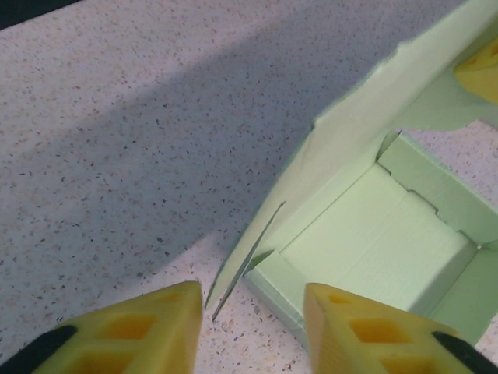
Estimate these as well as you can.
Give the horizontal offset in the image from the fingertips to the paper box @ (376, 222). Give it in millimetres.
My estimate is 95 millimetres to the right.
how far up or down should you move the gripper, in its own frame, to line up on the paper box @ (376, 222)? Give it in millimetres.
You'd move 59 millimetres down.
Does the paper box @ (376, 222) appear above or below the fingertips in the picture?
In the picture, the paper box @ (376, 222) is above the fingertips.
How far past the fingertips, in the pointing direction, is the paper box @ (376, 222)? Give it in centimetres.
Approx. 13.1 centimetres.
